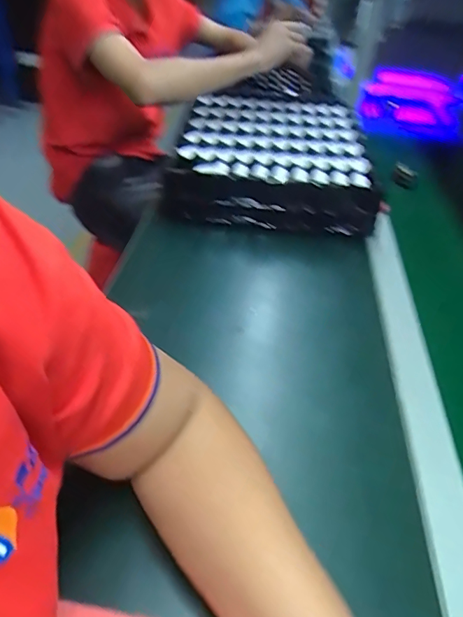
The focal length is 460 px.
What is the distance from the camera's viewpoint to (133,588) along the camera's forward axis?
1.059 ft

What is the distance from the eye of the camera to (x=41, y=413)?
0.788ft

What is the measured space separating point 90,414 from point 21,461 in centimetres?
5.7

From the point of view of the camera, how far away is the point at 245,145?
81.1 centimetres

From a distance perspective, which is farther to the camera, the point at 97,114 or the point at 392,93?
the point at 392,93

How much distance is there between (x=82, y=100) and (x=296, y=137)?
0.490 m

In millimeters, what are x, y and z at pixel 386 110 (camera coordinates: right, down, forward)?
(463, -593, 1378)

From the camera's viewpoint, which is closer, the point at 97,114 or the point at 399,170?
the point at 399,170

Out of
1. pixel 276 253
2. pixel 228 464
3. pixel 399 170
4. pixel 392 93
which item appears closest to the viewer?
pixel 228 464

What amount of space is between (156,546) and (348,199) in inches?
21.54

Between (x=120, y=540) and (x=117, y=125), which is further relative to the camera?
(x=117, y=125)

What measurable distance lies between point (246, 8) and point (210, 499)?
2572 millimetres

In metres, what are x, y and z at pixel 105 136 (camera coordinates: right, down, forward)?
(-0.283, -0.388, 1.037)

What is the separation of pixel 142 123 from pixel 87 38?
18.3 centimetres

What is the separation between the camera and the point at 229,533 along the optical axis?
29.6cm

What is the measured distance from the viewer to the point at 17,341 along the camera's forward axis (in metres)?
0.208

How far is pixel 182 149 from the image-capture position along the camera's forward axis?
0.786 metres

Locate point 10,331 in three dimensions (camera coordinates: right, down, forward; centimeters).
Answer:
(-9.7, 1.0, 20.2)

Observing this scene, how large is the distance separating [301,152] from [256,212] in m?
0.173

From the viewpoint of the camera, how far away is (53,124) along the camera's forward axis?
3.494 ft

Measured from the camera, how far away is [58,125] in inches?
41.77

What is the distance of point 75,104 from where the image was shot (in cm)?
101.9

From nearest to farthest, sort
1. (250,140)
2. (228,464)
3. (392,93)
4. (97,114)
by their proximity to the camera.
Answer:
(228,464), (250,140), (97,114), (392,93)
